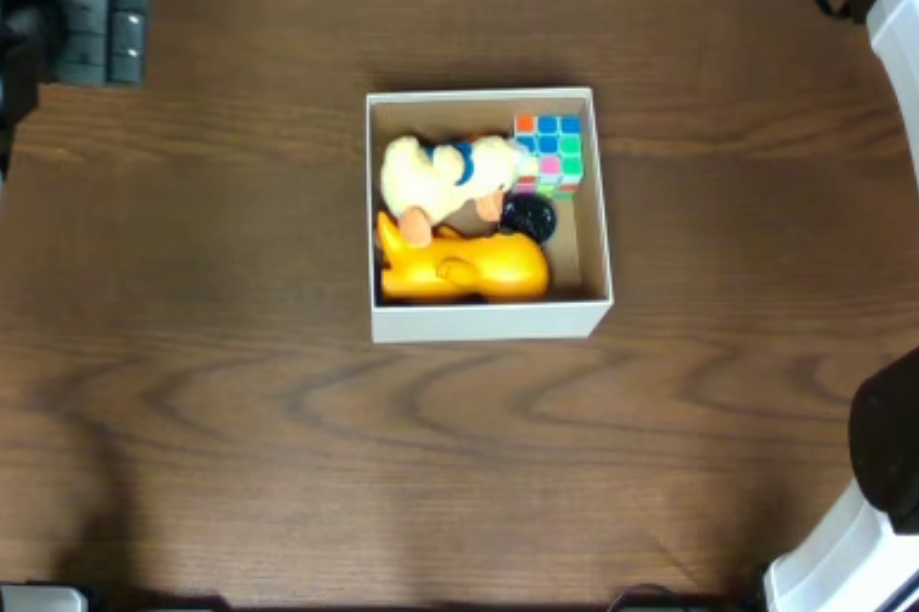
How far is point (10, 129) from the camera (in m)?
0.531
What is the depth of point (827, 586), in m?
0.615
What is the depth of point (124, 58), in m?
0.690
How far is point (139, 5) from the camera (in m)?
0.685
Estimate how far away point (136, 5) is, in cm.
68.5
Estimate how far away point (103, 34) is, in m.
0.664
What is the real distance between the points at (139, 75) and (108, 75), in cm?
2.0
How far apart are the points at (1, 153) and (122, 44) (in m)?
0.189
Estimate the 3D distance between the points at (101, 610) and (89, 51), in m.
0.367
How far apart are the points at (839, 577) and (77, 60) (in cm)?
53.3
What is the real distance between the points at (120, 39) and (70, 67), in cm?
3.7
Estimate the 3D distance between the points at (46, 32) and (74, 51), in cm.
5.9
